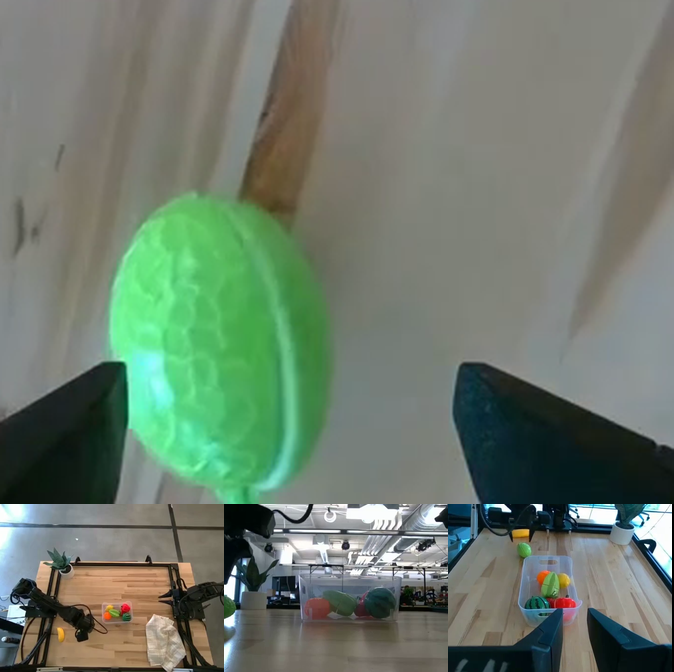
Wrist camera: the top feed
For the next grasp on the round green fruit at pixel (218, 362), shift left or shift right? Use a full sentence.
Answer:
In the photo, the round green fruit at pixel (218, 362) is found to the left of the gripper.
Would the hand remain short of the round green fruit at pixel (218, 362) following a 4 cm forward move along its axis?
Answer:
No.
